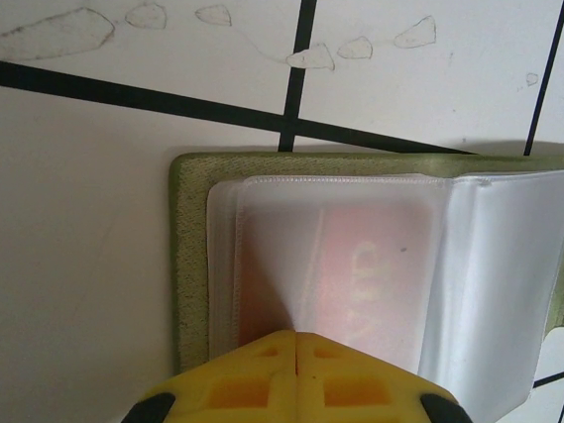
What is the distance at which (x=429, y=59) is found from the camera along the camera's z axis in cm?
10.7

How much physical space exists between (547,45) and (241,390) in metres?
0.145

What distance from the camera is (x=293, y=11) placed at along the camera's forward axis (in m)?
0.085

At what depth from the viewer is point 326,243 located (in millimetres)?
95

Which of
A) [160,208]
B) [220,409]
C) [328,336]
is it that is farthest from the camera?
[328,336]

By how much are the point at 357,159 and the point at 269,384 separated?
56mm

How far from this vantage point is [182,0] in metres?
0.074

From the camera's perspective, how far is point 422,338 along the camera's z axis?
0.123 meters

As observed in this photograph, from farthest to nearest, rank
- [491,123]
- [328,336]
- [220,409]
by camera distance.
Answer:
[491,123] > [328,336] > [220,409]

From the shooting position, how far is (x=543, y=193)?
0.447 feet

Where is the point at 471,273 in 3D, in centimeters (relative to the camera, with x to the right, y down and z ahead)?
(6.2, 2.0, 12.7)

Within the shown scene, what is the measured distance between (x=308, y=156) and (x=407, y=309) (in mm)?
57

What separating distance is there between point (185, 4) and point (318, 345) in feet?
0.239

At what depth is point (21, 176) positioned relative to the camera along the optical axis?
0.223 ft

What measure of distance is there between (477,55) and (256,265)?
9.2cm

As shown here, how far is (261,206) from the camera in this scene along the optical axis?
0.085m

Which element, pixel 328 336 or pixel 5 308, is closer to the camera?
pixel 5 308

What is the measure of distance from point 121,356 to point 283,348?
0.035 metres

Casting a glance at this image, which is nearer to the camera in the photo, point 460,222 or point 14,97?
point 14,97

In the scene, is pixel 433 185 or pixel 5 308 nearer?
pixel 5 308

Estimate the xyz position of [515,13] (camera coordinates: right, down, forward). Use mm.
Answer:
(73, -62, 120)

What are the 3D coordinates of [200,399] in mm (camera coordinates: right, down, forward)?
(-13, 31, 64)

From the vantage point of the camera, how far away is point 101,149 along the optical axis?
0.073 metres
